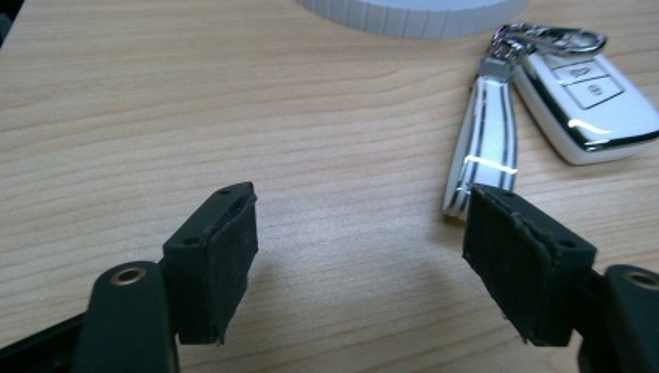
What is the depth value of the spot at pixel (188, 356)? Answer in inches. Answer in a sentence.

The spot at pixel (188, 356) lies at roughly 3.8in from the camera.

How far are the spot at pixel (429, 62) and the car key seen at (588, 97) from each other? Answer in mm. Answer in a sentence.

The car key seen at (588, 97) lies at a distance from the spot at pixel (429, 62) of about 68mm.

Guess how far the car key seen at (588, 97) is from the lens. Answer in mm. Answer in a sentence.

The range from the camera to the car key seen at (588, 97) is 134mm.

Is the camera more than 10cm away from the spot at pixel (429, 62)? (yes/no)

Yes

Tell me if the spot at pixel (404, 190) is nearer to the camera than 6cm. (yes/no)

No

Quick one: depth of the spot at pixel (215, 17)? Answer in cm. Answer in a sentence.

The distance between the lens and the spot at pixel (215, 17) is 18.0cm.

